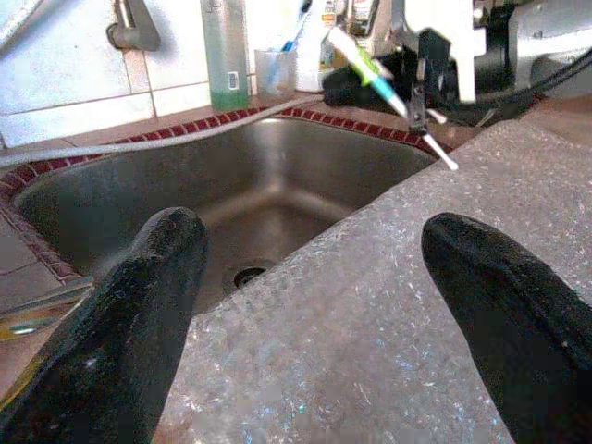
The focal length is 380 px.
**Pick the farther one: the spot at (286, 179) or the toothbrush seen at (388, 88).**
The spot at (286, 179) lies farther out.

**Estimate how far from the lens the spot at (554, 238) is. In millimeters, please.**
Maybe 229 millimeters.

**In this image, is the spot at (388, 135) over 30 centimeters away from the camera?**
yes

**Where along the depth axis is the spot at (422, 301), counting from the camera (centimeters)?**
Roughly 17.5 centimeters from the viewpoint.

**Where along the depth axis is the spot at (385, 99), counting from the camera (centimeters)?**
That's 27.5 centimeters.

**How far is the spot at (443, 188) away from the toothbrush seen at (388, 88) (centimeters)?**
My estimate is 8.0 centimeters.

